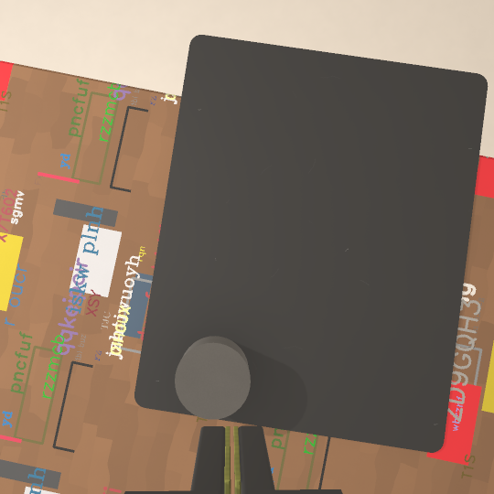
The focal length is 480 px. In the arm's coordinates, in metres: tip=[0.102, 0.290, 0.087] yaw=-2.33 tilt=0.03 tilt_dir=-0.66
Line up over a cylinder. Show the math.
Cylinder: at (212, 378)
Going straight down, the gripper lands at: (231, 365)
Error right in the image ≈ -0.011 m
Error up in the image ≈ -0.007 m
Image right, in the arm's axes = (cos(yaw), sin(yaw)) = (cos(-2.33), sin(-2.33)) = (-0.688, -0.725)
Image up, in the arm's axes = (-sin(yaw), cos(yaw)) = (0.725, -0.688)
Move = error right * image right + error up * image up = -0.011 * (-0.688, -0.725) + (-0.007) * (0.725, -0.688) = (0.002, 0.013) m
Target = tip + move = (0.102, 0.290) + (0.002, 0.013) = (0.104, 0.303) m
Distance to move = sqrt(0.002^2 + 0.013^2) = 0.013 m
Already lined up (within 0.02 m)? 0.013 < 0.02, so yes
